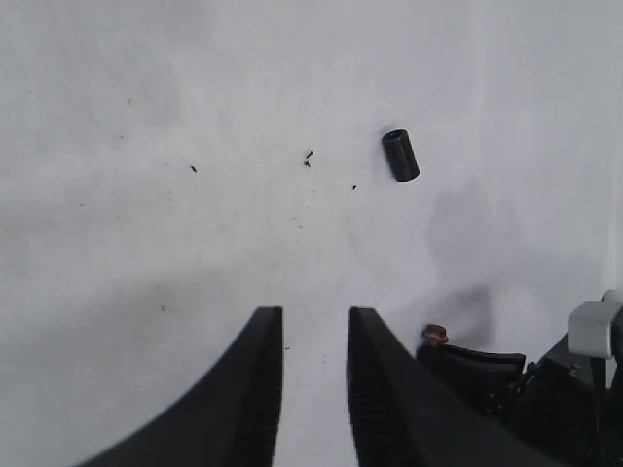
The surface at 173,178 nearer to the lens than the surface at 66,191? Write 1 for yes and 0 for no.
0
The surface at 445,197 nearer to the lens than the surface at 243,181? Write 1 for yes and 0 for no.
0
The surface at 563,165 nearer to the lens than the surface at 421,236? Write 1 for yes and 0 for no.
0
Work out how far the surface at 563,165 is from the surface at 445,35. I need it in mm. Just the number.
254
